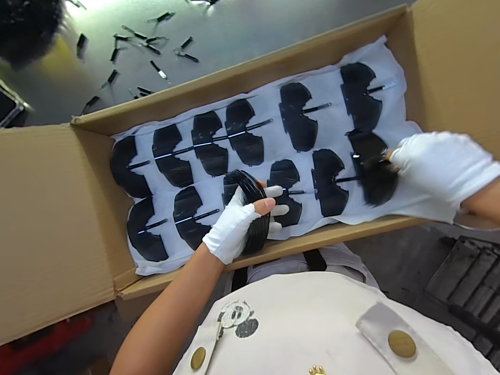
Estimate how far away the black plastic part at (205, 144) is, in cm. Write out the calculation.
Opposite edges: (203, 113), (216, 176)
Real size ≈ 13.2 cm
Size in pixels = √((216 - 203)² + (176 - 113)²) = 64 px
Focal length ≈ 210 px
Depth = focal length · real size / size in pixels = 210 · 13.2 / 64 = 43.3 cm
